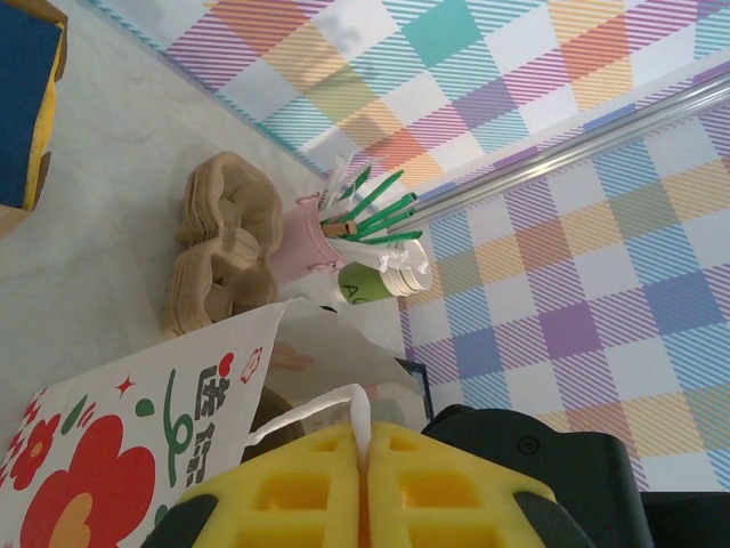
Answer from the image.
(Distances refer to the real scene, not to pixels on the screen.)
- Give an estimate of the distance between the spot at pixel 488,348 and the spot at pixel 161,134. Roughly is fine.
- approx. 0.67 m
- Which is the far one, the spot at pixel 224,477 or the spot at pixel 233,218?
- the spot at pixel 233,218
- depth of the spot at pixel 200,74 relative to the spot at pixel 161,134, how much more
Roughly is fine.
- approx. 0.11 m
